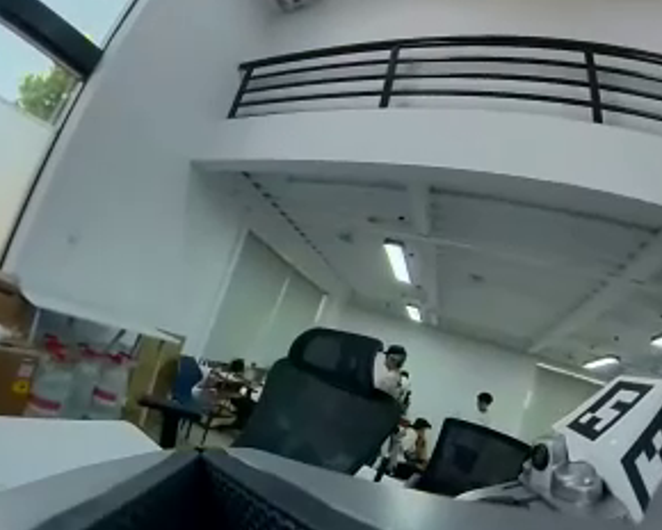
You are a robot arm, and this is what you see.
<question>Camera-to-point (462,165) range? Use a full sentence.</question>
<answer>Measured from the camera, point (462,165) is 2.22 m away.</answer>
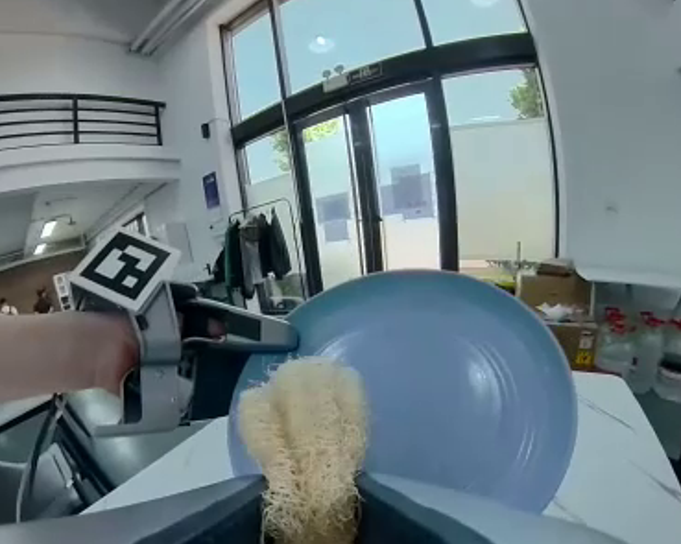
<question>Camera-to-point (405,255) range? Use a full sentence.</question>
<answer>Measured from the camera, point (405,255) is 2.86 m away.</answer>
